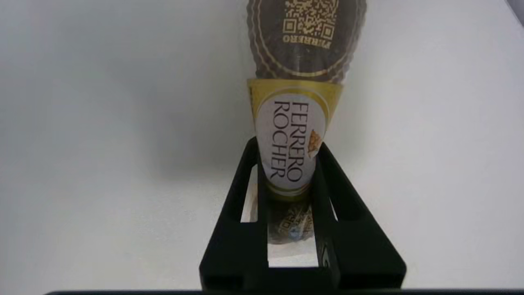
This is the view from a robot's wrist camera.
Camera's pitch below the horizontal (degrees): 78 degrees
